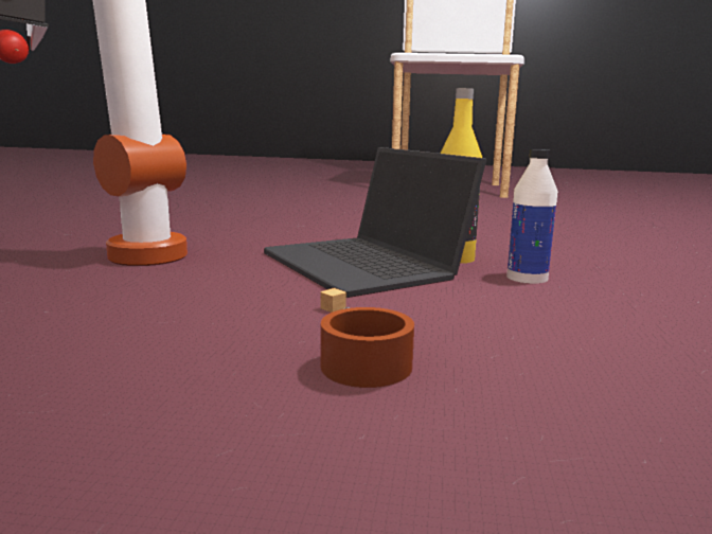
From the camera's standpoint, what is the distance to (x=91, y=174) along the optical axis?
2.283 m

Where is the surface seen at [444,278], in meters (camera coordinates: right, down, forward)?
(0.140, 0.018, 0.866)

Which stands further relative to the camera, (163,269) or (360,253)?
(360,253)

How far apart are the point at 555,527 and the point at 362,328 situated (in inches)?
11.69

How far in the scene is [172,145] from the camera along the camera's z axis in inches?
37.44

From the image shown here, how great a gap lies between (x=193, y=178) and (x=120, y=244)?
135.3cm

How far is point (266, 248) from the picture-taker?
101.9cm

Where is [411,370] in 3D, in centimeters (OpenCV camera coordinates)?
(5.6, 10.4, 55.3)

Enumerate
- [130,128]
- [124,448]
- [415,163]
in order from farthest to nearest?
1. [415,163]
2. [130,128]
3. [124,448]

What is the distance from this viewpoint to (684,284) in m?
0.874

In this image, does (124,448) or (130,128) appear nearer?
(124,448)

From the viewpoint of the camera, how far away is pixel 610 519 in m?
0.347

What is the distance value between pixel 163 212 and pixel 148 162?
9.2 cm

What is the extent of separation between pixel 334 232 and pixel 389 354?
738 mm

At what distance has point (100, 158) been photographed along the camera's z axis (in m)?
0.920

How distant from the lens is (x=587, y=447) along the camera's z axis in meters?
0.426

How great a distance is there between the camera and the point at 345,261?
0.934m
